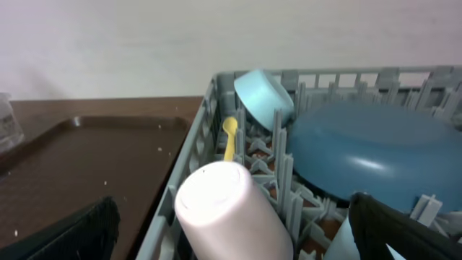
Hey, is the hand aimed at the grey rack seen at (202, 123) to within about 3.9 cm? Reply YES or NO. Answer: NO.
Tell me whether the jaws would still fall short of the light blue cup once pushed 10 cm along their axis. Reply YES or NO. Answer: YES.
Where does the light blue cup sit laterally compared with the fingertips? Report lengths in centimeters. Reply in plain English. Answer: It's 5.1 cm right.
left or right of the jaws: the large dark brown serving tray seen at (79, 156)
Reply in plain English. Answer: Going by the photo, left.
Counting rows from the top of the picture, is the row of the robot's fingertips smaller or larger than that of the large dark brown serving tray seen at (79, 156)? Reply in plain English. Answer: The row number is larger for the robot's fingertips.
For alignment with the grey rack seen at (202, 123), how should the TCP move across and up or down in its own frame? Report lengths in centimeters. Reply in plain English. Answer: The in-plane displacement from the gripper axis to the grey rack seen at (202, 123) amounts to 3.7 cm left and 5.3 cm down.
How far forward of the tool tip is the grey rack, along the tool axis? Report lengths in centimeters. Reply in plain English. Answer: Around 21.6 cm to go.
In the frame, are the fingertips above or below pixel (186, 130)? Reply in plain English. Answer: In the frame, the fingertips are below pixel (186, 130).
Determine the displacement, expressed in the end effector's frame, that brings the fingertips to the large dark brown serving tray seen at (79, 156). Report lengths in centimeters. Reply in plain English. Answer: Move the gripper 26.9 cm left, 14.6 cm down and 28.4 cm forward.
